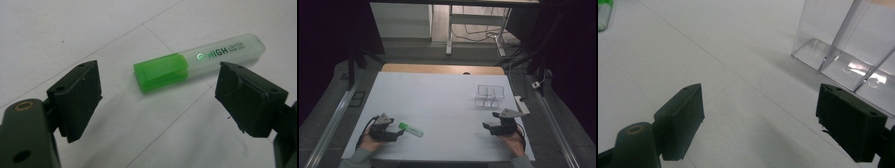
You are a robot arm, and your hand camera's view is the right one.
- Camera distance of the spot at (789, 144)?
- roughly 135 mm
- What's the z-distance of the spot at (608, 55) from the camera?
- roughly 216 mm
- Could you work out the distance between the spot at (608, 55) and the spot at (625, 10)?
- roughly 139 mm
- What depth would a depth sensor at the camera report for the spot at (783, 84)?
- roughly 174 mm
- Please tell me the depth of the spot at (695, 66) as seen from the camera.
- roughly 197 mm
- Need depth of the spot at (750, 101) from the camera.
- roughly 162 mm
